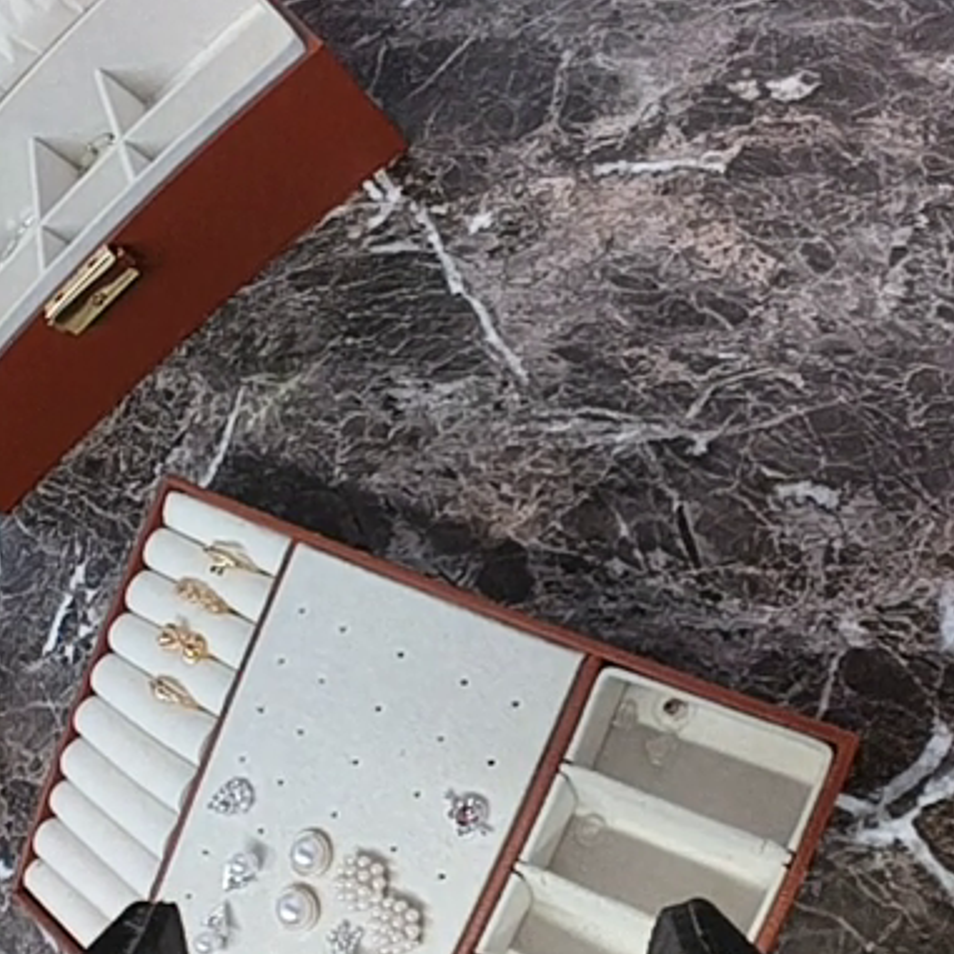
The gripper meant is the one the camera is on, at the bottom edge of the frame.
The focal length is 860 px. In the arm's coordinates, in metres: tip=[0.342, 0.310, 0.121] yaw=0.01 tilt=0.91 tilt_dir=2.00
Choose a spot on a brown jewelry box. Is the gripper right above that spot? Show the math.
Brown jewelry box: pixel (602, 659)
Going straight down, the gripper lands at: (627, 883)
Offset right in the image ~ 0.000 m
Offset up in the image ~ 0.050 m
Image right, in the arm's axes = (cos(yaw), sin(yaw)) = (cos(0.01), sin(0.01)) = (1.000, 0.010)
Image up, in the arm's axes = (-sin(yaw), cos(yaw)) = (-0.010, 1.000)
Move = offset right * image right + offset up * image up = 0.000 * (1.000, 0.010) + 0.050 * (-0.010, 1.000) = (-0.001, 0.050) m
Target = tip + move = (0.342, 0.310) + (-0.001, 0.050) = (0.341, 0.360) m
Distance to move = sqrt((-0.001)**2 + 0.050**2) = 0.050 m
Lined up (within 0.02 m)? 0.050 >= 0.02, so no
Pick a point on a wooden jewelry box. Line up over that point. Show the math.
Wooden jewelry box: pixel (419, 810)
Going straight down, the gripper lands at: (627, 883)
Offset right in the image ~ -0.046 m
Offset up in the image ~ 0.019 m
Image right, in the arm's axes = (cos(yaw), sin(yaw)) = (cos(0.01), sin(0.01)) = (1.000, 0.010)
Image up, in the arm's axes = (-sin(yaw), cos(yaw)) = (-0.010, 1.000)
Move = offset right * image right + offset up * image up = -0.046 * (1.000, 0.010) + 0.019 * (-0.010, 1.000) = (-0.046, 0.019) m
Target = tip + move = (0.342, 0.310) + (-0.046, 0.019) = (0.296, 0.329) m
Distance to move = sqrt((-0.046)**2 + 0.019**2) = 0.050 m
Lined up already (within 0.02 m)? 0.050 >= 0.02, so no
